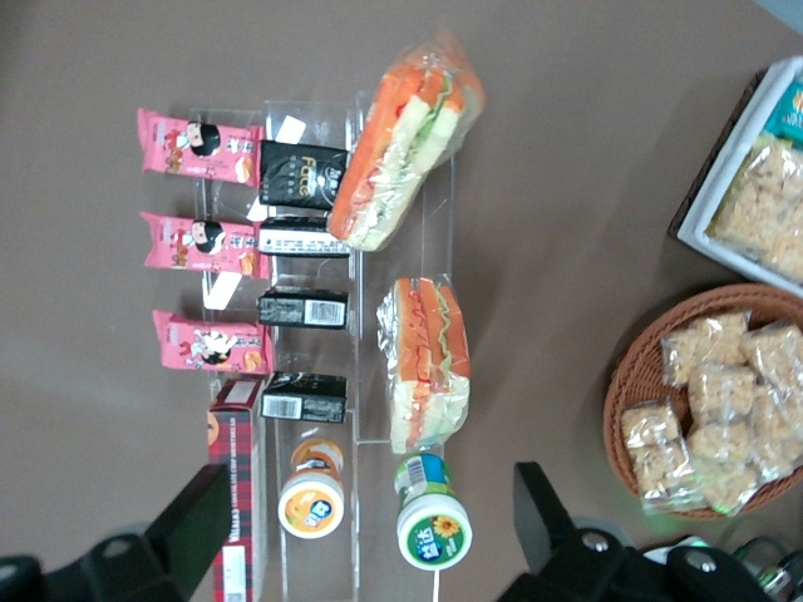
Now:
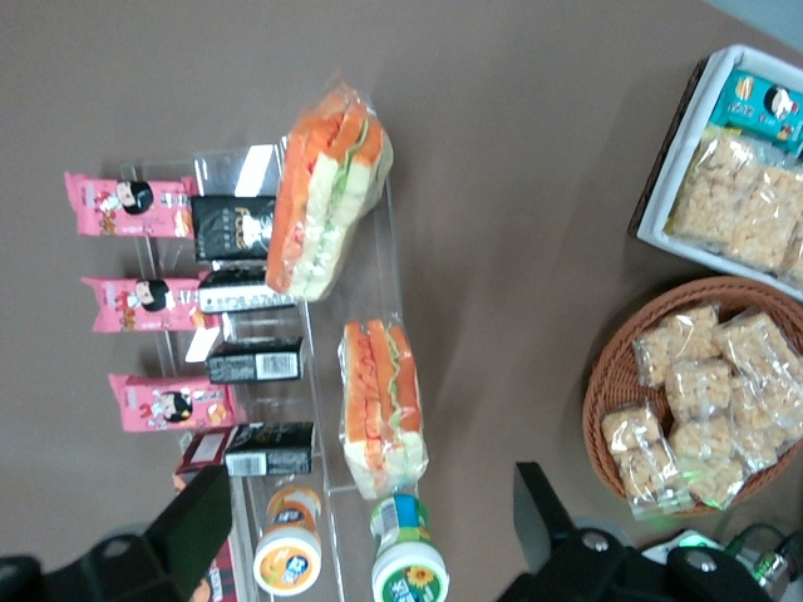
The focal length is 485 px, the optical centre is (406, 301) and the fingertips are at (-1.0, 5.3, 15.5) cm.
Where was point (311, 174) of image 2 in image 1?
[399, 116]
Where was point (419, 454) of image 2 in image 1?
[462, 404]
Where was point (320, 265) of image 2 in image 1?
[385, 214]
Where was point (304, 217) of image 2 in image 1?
[382, 161]
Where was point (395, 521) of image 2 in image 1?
[422, 476]
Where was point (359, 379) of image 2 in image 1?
[410, 327]
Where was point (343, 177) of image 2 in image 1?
[430, 121]
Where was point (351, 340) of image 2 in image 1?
[402, 293]
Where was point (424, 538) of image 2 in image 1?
[451, 493]
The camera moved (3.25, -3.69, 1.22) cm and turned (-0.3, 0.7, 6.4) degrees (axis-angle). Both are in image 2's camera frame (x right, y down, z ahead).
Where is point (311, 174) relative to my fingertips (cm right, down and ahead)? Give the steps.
Match in image 1: (399, 116)
Lens distortion: small
Without the rotation = (399, 116) rotated by (0.3, -0.7, -6.4) degrees = (372, 115)
Disparity in x = 372 - 311 = 61 px
Pixels from centre = 372 - 406 = -34 px
Depth = (focal length * move right - pixels from centre * move ahead) / disparity = (485 * 3.25 - (-34) * 1.22) / 61 = (1576.25 - (-41.48)) / 61 = 1617.73 / 61 = 26.5 cm
Right of the camera = (x - centre x) * depth / focal length = (311 - 406) * 26.5 / 485 = -5.2 cm
Down from the camera = (y - centre y) * depth / focal length = (174 - 301) * 26.5 / 485 = -6.9 cm
From the fingertips = (right, down, depth) - fingertips = (-5.2, -6.9, 26.5) - (-1.0, 5.3, 15.5) = (-4.2, -12.2, 11.0) cm
Between the fingers? no
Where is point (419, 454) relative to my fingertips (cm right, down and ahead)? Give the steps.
Match in image 1: (462, 404)
Lens distortion: small
Without the rotation = (462, 404) rotated by (0.3, -0.7, -6.4) degrees = (467, 395)
Disparity in y = 395 - 454 = -59 px
Pixels from centre = 395 - 301 = 94 px
Depth = (focal length * move down - pixels from centre * move ahead) / disparity = (485 * (-3.69) - 94 * 1.22) / (-59) = (-1789.65 - 114.68) / (-59) = -1904.33 / (-59) = 32.3 cm
Right of the camera = (x - centre x) * depth / focal length = (419 - 406) * 32.3 / 485 = 0.9 cm
Down from the camera = (y - centre y) * depth / focal length = (454 - 301) * 32.3 / 485 = 10.2 cm
From the fingertips = (right, down, depth) - fingertips = (0.9, 10.2, 32.3) - (-1.0, 5.3, 15.5) = (1.9, 4.9, 16.8) cm
Between the fingers? no
